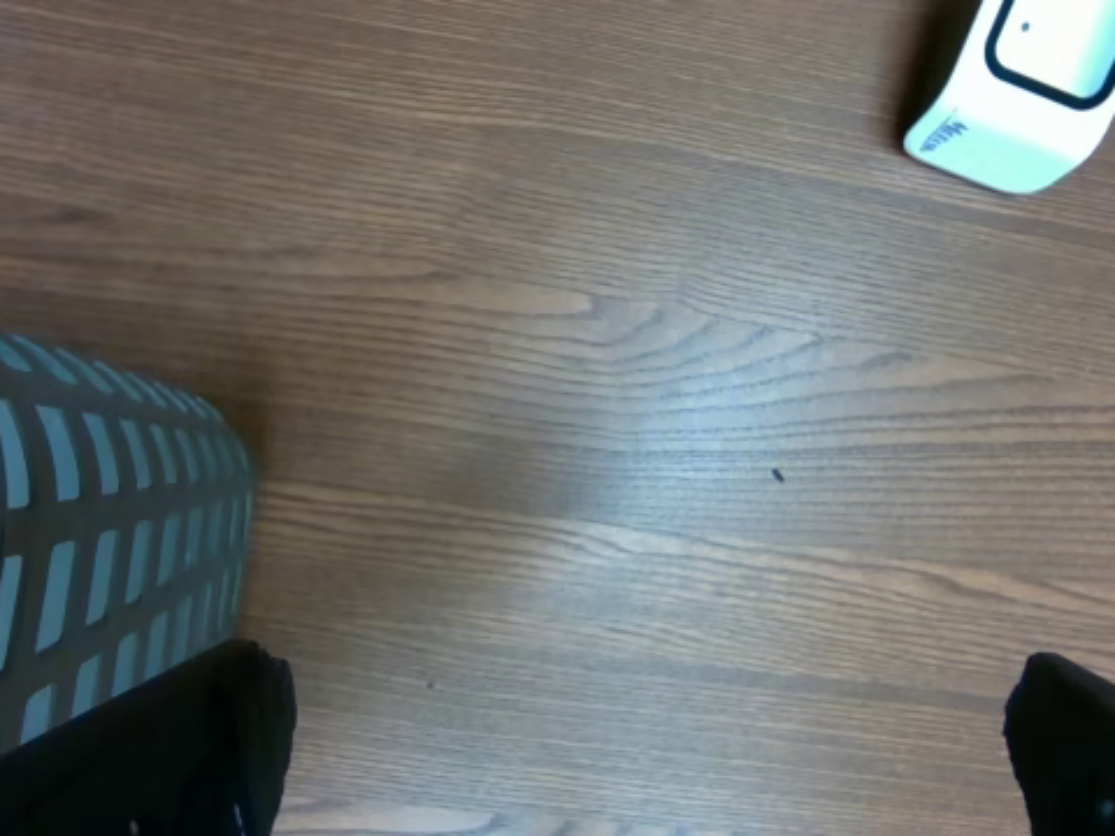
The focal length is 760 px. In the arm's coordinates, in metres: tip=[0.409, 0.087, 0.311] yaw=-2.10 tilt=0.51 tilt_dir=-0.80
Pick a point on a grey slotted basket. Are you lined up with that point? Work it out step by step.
Grey slotted basket: pixel (124, 463)
Spot straight below the gripper: (554, 501)
Gap right in the picture ≈ -0.132 m
Gap up in the picture ≈ 0.024 m
Picture right, in the arm's axes = (cos(yaw), sin(yaw)) = (cos(-2.10), sin(-2.10)) = (-0.505, -0.863)
Picture up, in the arm's axes = (-sin(yaw), cos(yaw)) = (0.863, -0.505)
Move = gap right × picture right + gap up × picture up = -0.132 × (-0.505, -0.863) + 0.024 × (0.863, -0.505) = (0.087, 0.102) m
Target = tip + move = (0.409, 0.087) + (0.087, 0.102) = (0.496, 0.189) m
Length of the move = √(0.087² + 0.102²) = 0.134 m
Lined up (within 0.02 m)? 0.134 ≥ 0.02, so no
